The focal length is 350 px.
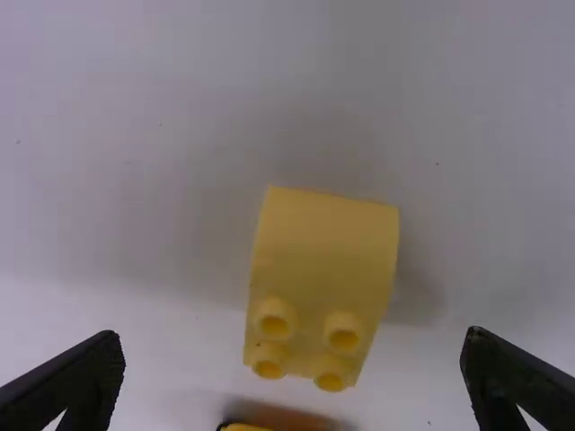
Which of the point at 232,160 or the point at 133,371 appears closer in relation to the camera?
the point at 232,160

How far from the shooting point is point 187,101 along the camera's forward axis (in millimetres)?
79

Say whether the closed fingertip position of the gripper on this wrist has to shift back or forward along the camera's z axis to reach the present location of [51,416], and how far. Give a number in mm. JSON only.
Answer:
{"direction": "back", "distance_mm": 26}

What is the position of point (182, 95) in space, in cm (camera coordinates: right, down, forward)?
(-2.4, -2.8, 7.8)

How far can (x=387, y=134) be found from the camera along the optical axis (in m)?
0.08

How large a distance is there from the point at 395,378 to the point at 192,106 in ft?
0.34

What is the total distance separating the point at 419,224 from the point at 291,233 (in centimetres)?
3.2

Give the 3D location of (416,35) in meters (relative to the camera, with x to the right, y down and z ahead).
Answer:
(0.024, -0.035, 0.066)

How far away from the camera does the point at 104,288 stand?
115 mm

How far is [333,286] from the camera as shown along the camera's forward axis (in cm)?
7.8

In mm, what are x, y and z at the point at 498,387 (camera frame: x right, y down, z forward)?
(48, 38, 79)

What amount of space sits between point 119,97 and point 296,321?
0.07 meters

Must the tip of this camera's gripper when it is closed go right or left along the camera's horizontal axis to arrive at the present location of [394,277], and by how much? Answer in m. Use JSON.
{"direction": "right", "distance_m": 0.028}

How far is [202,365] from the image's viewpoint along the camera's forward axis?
129 millimetres

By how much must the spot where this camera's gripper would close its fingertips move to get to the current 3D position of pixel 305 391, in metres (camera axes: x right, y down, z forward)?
(0.006, 0.028, 0.033)

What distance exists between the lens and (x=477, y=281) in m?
0.09

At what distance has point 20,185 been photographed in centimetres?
9.8

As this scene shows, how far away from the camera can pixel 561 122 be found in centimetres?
7.0

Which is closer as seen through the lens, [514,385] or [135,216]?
[514,385]

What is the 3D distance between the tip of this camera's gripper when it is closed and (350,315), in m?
0.02

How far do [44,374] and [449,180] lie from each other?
94 millimetres

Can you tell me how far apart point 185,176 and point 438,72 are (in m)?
0.06

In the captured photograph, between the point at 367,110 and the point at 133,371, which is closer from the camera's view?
the point at 367,110

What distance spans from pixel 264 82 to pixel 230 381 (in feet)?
0.35

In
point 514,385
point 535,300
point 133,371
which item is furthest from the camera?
point 133,371

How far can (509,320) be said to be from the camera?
98mm

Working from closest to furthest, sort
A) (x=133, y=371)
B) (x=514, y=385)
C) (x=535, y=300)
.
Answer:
(x=514, y=385), (x=535, y=300), (x=133, y=371)
